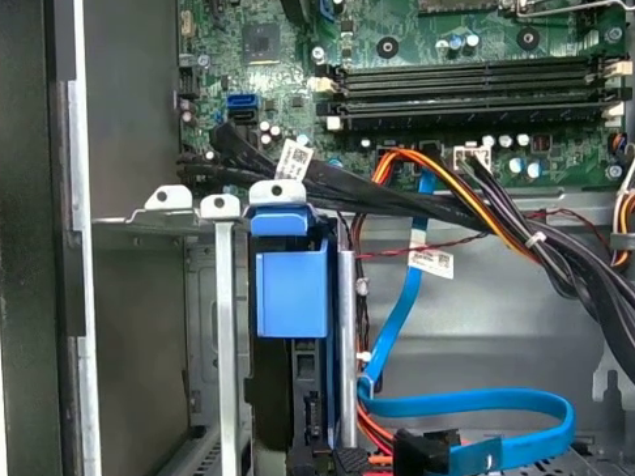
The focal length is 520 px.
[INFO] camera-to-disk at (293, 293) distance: 157 mm.
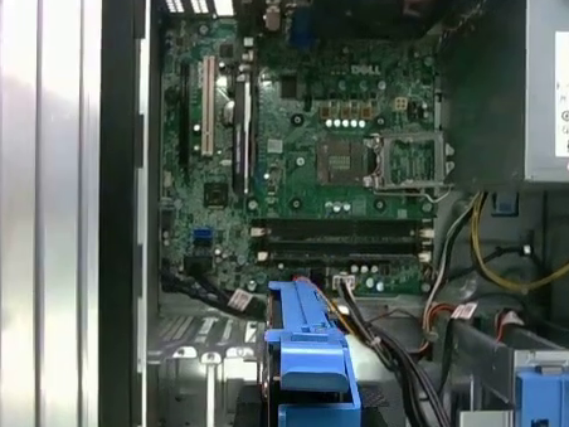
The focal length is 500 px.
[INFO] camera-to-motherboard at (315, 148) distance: 448 mm.
